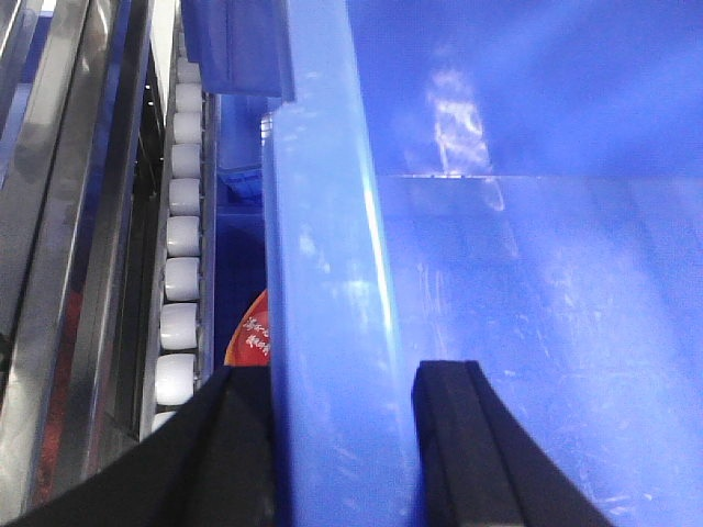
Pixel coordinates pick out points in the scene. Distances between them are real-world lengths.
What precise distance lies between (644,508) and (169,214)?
1.112 ft

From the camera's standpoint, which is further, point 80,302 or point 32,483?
point 80,302

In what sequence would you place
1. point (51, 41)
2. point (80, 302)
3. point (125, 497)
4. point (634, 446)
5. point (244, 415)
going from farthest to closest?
1. point (51, 41)
2. point (80, 302)
3. point (634, 446)
4. point (244, 415)
5. point (125, 497)

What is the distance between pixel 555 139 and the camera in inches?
11.96

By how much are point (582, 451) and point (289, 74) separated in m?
0.242

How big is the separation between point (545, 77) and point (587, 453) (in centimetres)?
18.3

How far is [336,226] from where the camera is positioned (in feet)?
0.316

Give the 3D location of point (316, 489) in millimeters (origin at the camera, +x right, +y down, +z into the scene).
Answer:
(-3, 35, 77)

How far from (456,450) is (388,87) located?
0.206 metres

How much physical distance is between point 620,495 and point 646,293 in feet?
0.368

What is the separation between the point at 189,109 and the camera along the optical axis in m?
0.476

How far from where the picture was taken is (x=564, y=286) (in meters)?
0.305

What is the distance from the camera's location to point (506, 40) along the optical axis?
9.44 inches

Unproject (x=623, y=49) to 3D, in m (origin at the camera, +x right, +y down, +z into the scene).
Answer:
(0.132, -0.087, 0.250)

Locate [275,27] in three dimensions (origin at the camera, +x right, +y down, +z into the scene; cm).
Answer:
(-1.4, -4.8, 12.3)

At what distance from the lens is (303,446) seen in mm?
80

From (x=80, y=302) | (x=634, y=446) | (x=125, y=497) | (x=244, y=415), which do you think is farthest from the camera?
(x=80, y=302)

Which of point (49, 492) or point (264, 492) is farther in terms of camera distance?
point (49, 492)

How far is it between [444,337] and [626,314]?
107 mm

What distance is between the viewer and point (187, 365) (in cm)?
34.8

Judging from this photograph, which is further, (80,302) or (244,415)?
(80,302)

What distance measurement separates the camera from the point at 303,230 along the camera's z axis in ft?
0.313

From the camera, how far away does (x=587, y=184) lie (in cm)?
33.6
